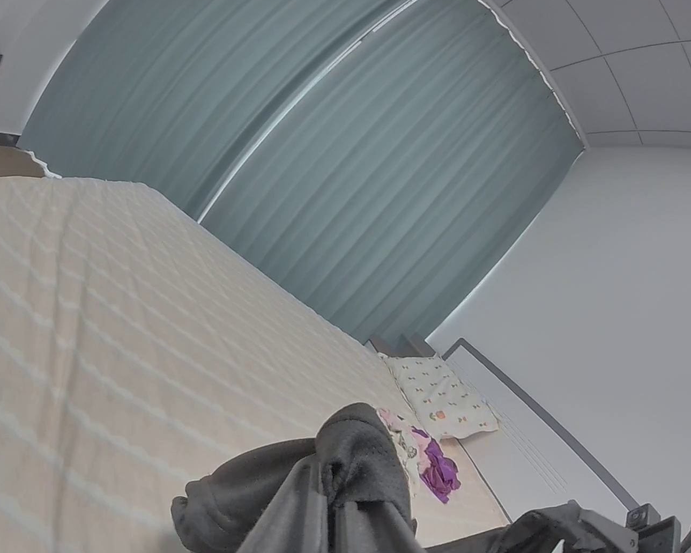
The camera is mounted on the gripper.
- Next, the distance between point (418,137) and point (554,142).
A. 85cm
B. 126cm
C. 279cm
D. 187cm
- B.
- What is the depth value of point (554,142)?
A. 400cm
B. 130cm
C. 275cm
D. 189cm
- D.
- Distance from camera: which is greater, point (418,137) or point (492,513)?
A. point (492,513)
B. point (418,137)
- B.
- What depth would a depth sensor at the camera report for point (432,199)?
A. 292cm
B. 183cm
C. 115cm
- B.
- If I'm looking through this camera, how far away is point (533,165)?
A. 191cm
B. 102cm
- A.
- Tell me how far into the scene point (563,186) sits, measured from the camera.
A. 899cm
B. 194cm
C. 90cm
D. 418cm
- B.
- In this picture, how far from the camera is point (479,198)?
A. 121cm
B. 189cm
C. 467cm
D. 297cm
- B.
